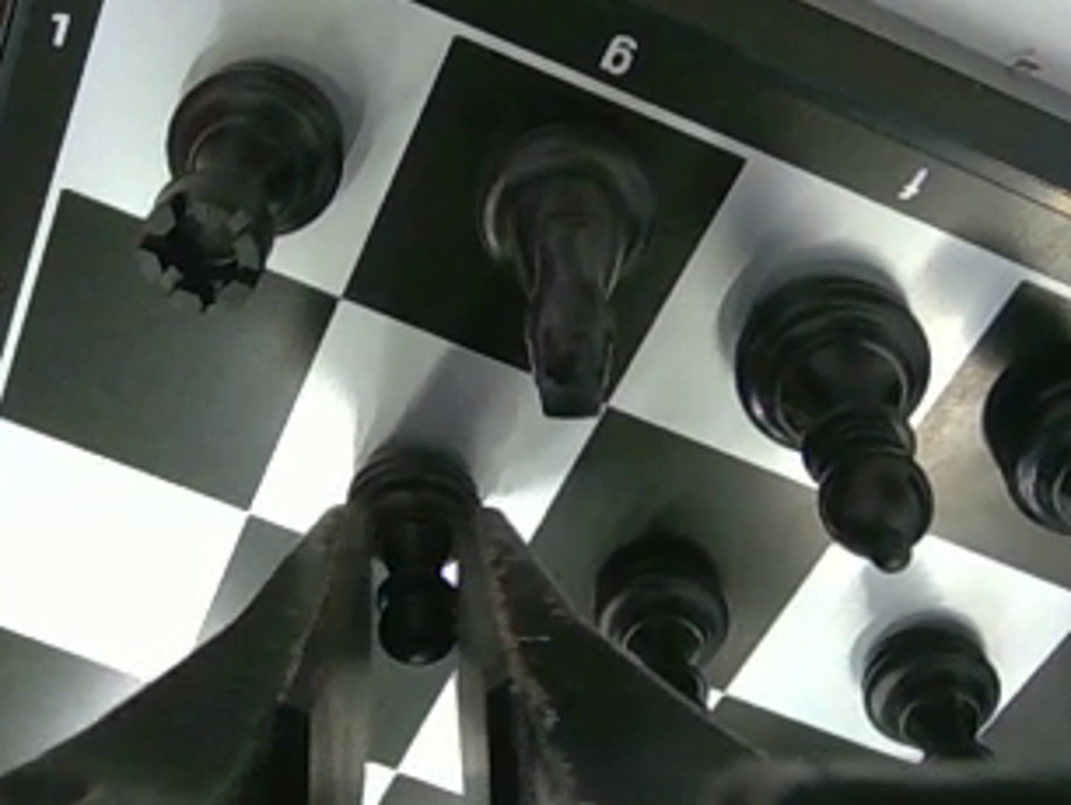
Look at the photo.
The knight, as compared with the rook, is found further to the right in the image.
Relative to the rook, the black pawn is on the right in the image.
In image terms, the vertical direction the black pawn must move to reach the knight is up.
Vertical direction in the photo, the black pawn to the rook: up.
